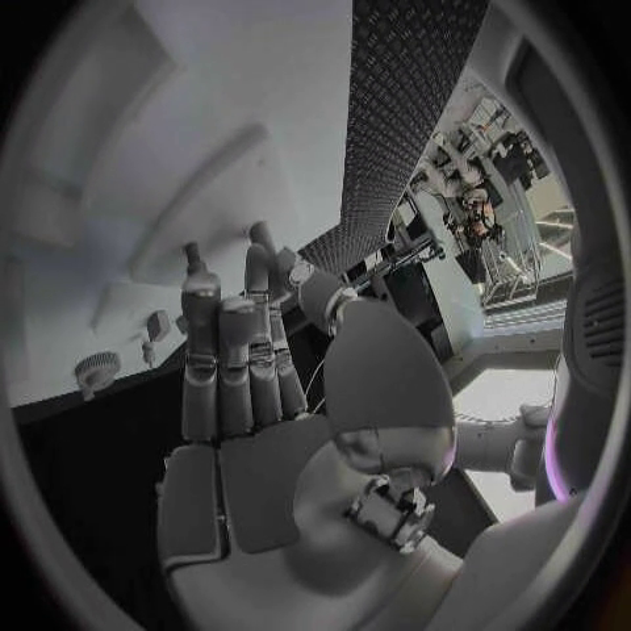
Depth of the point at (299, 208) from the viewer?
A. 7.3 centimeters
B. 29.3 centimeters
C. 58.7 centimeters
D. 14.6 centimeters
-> D
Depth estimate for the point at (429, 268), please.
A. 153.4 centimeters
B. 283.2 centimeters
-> B
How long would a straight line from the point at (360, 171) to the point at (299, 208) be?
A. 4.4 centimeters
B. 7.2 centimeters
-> B
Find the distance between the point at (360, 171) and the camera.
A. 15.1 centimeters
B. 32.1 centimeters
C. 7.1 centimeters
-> A
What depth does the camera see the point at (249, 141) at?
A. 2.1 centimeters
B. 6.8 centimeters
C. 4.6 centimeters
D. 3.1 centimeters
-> B
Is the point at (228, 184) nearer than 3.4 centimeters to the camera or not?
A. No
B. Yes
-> A
